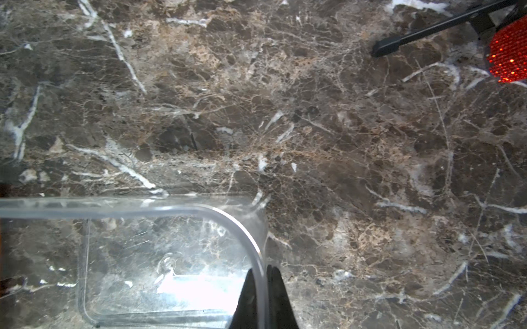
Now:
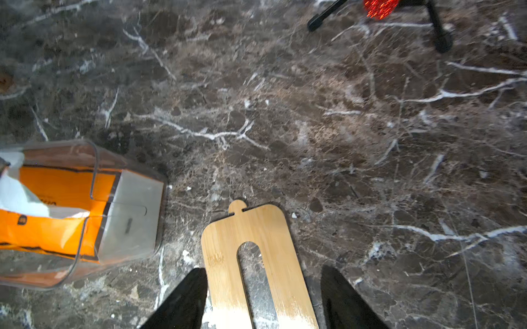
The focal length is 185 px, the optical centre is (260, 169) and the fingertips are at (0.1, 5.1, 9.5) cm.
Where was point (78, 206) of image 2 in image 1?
out of view
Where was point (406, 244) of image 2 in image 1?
out of view
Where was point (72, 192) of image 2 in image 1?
out of view
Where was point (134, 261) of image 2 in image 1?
out of view
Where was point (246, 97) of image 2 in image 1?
[262, 152]
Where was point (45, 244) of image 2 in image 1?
out of view
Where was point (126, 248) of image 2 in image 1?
out of view
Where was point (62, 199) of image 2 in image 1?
out of view
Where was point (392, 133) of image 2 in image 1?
[463, 252]
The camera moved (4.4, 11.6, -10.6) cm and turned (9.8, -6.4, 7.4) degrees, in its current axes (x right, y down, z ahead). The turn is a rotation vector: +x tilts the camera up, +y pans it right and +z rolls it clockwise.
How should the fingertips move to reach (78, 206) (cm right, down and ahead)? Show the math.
Same point in image 1: out of view, so can't triangulate
Depth by eye ≈ 17.9 cm
Right of the camera ≈ -17.7 cm
Down from the camera ≈ 3.4 cm
From the fingertips = (right, down, depth) - fingertips = (-17.7, 3.4, 17.9) - (0.1, 5.1, 9.5) = (-17.8, -1.7, 8.4) cm
If I closed now, would that point be between the fingertips? no
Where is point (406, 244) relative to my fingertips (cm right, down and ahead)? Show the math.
Same point in image 1: out of view, so can't triangulate
Depth by eye ≈ 21.2 cm
Right of the camera ≈ 16.7 cm
Down from the camera ≈ 8.1 cm
From the fingertips = (right, down, depth) - fingertips = (16.7, 8.1, 21.2) - (0.1, 5.1, 9.5) = (16.6, 3.0, 11.7) cm
If I closed now, would that point be between the fingertips? no
